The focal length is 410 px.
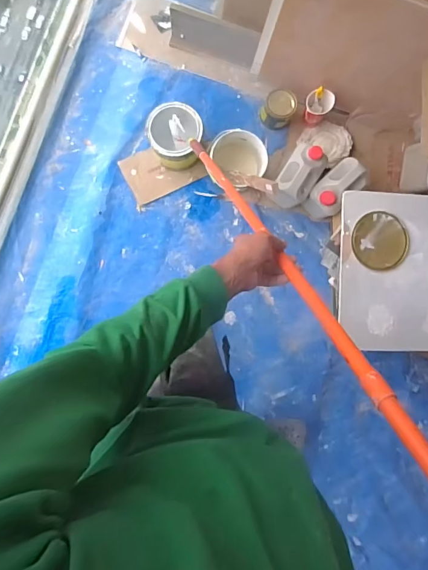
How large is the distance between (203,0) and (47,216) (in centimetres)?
97.4

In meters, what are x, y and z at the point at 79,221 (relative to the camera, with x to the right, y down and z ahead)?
(-0.452, -0.229, 1.413)

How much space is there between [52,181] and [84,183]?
0.327ft

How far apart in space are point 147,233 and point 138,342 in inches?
39.70

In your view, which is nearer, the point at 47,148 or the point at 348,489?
the point at 47,148

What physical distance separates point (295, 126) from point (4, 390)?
1.352m

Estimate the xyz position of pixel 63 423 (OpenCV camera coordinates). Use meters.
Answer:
(-0.095, 0.084, 0.294)

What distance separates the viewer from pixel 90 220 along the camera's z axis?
139.7 cm

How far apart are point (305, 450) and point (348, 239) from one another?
0.749 metres

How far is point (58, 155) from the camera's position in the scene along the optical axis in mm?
1371

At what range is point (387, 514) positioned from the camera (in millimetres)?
1540

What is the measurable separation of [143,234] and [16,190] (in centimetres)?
42.9

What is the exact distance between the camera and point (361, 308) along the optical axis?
1104 millimetres

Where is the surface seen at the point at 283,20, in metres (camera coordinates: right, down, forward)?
(0.199, -0.774, 1.067)

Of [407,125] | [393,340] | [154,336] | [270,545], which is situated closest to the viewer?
[270,545]

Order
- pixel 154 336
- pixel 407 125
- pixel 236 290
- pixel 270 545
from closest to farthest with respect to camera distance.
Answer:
1. pixel 270 545
2. pixel 154 336
3. pixel 236 290
4. pixel 407 125

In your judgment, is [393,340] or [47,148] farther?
[47,148]

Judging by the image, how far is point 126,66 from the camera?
136.1 cm

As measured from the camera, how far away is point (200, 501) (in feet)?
1.197

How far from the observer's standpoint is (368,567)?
1536mm

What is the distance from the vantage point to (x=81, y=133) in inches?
54.22

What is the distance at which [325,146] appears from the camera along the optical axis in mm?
1385

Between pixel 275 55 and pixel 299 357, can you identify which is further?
pixel 299 357
